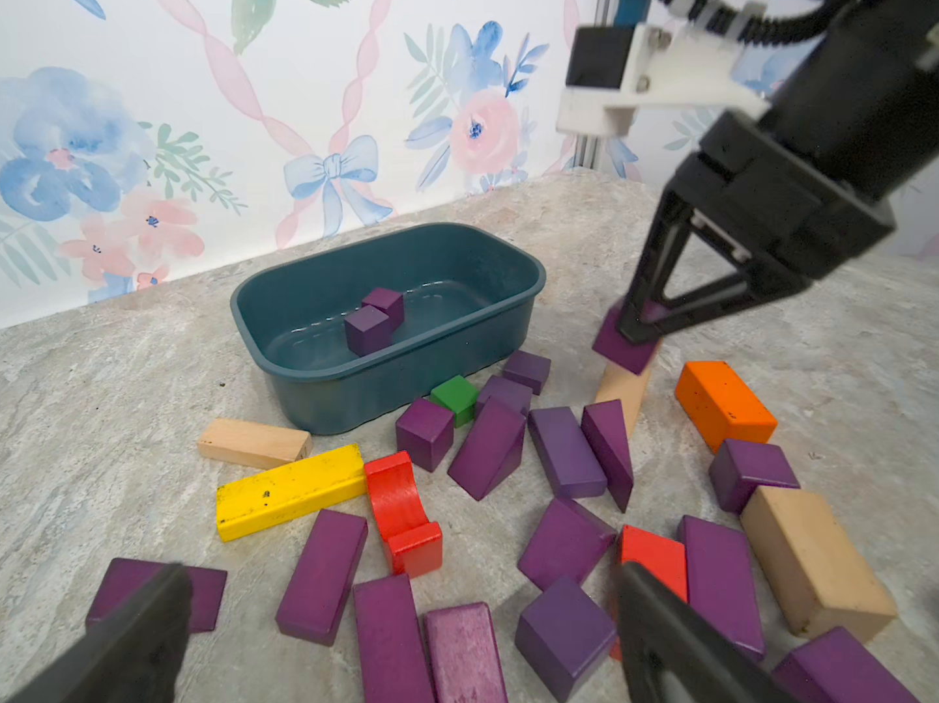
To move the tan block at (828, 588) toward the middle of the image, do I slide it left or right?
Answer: left
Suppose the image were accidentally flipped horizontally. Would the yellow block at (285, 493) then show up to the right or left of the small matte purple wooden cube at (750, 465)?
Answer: right
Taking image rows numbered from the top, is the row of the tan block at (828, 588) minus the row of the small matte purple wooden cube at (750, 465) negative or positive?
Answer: positive
